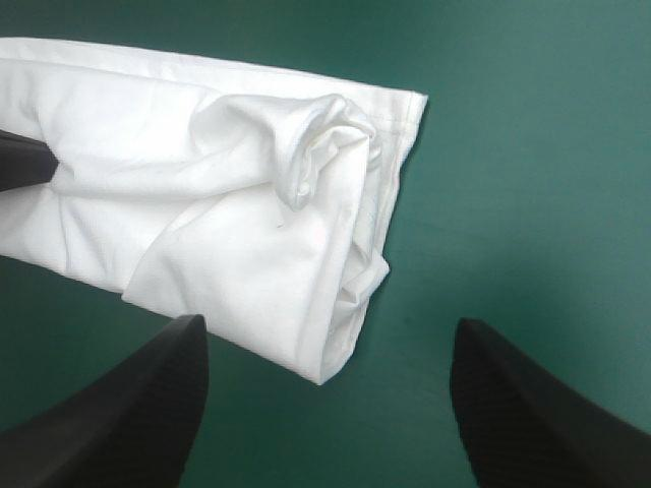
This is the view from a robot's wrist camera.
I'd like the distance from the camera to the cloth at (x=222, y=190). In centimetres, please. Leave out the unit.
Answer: 25.7
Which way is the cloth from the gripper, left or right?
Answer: left
